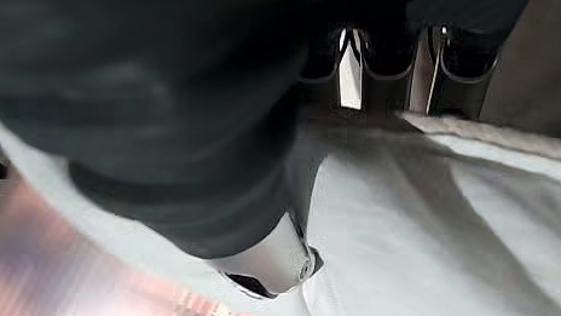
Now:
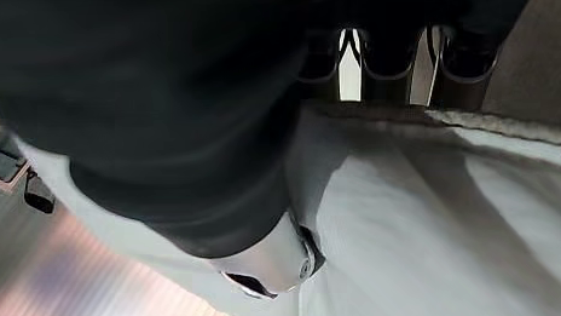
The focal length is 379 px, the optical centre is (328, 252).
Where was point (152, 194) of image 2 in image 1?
on the gripper
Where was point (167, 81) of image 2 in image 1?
on the gripper
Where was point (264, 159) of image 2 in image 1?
on the gripper
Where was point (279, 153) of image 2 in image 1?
on the gripper
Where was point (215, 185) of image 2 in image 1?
on the gripper
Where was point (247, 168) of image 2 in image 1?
on the gripper
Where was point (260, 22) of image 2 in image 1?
on the gripper
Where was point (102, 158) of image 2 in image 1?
on the gripper
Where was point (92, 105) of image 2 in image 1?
on the gripper
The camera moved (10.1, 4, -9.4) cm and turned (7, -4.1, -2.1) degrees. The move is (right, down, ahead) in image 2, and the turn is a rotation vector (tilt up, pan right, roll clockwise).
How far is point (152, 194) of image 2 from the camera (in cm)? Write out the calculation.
Same point in image 1: it moves with the camera, so can't triangulate
Depth ~ 8.4 cm
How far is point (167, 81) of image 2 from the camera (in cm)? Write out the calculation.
Same point in image 1: it moves with the camera, so can't triangulate
Depth ~ 6.6 cm
